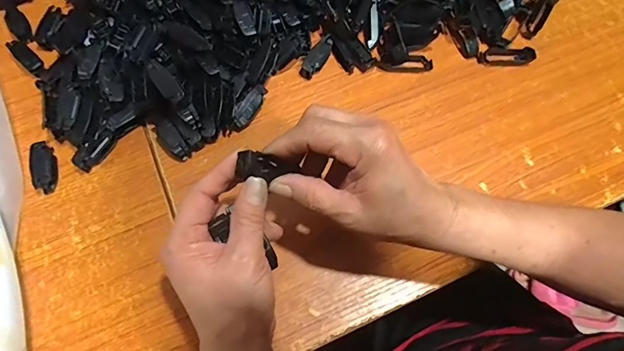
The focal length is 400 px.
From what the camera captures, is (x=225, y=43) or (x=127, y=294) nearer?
(x=127, y=294)

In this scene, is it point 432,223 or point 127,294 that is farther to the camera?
point 127,294

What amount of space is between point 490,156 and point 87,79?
0.397 metres

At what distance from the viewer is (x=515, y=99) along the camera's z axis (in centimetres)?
42.2

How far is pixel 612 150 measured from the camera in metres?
0.399

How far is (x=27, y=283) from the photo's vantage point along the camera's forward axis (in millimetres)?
346

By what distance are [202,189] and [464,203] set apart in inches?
7.11

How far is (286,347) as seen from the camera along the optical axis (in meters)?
0.331

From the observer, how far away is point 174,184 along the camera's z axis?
0.385 meters

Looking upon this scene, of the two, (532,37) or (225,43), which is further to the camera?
(532,37)

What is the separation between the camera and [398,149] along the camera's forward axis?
259 mm

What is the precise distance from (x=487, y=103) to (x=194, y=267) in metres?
0.334

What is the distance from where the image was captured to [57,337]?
0.335 metres

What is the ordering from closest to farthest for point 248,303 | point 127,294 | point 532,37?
point 248,303
point 127,294
point 532,37

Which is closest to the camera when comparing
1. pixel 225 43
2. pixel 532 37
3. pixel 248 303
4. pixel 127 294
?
pixel 248 303

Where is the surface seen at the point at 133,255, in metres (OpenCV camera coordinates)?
(-0.160, 0.071, 0.360)

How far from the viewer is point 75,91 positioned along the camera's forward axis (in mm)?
380

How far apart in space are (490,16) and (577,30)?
0.103 meters

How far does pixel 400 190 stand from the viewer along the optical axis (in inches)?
10.13

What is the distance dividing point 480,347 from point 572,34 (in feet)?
1.164

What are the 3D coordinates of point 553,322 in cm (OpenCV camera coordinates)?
(24.4, 14.9, 40.8)

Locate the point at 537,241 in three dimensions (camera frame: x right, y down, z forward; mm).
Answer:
(154, 45, 275)
